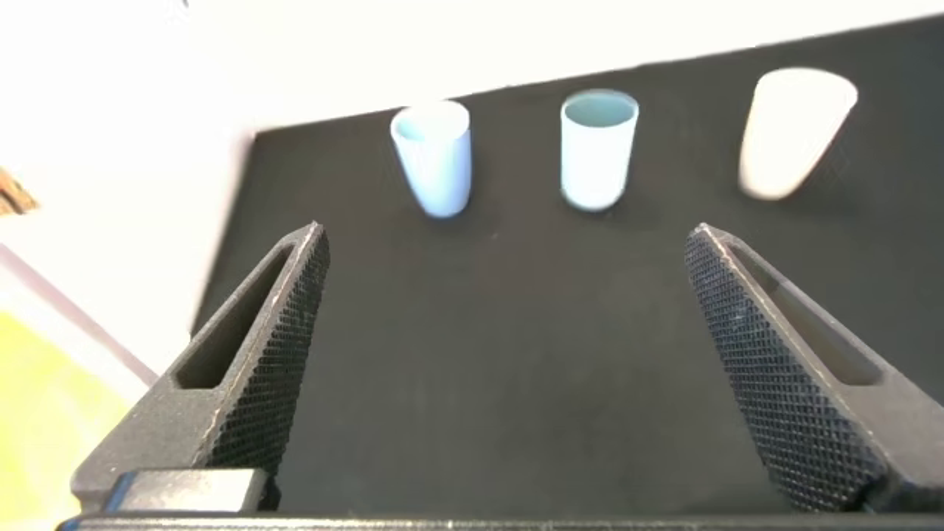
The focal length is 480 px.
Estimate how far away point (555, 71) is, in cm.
70.0
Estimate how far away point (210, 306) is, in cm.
48.9
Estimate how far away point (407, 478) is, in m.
0.335
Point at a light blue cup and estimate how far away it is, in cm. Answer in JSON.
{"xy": [432, 157], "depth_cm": 45.0}
